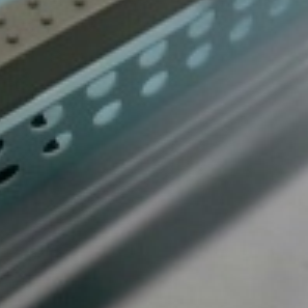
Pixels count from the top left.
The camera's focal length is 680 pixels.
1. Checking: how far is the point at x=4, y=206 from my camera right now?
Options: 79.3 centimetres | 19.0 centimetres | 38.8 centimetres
19.0 centimetres
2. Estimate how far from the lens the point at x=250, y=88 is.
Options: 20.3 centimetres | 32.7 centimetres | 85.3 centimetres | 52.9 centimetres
20.3 centimetres
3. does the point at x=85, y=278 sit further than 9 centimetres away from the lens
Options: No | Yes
Yes
